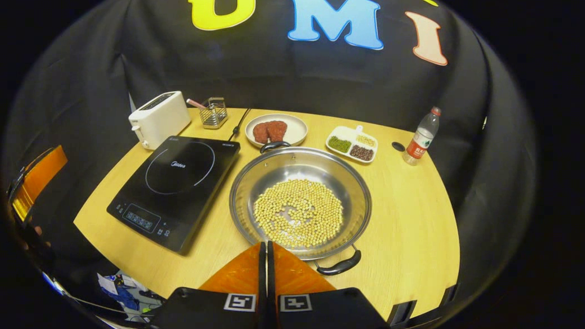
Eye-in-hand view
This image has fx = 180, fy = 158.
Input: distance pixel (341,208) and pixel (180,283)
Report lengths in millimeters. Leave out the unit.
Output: 376
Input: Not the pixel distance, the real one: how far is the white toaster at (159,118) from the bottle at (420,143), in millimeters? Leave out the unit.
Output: 854
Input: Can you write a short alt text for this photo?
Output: A gripper reaches toward a wooden table set with kitchen items against a black cloth backdrop.
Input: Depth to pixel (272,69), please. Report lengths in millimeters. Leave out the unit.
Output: 613
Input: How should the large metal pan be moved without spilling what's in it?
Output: Keep it level, holding both side handles.
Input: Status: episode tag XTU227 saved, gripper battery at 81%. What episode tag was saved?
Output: The saved episode tag is XTU227.
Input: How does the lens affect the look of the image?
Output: The wide fisheye lens bends straight lines and leaves dark, rounded corners.
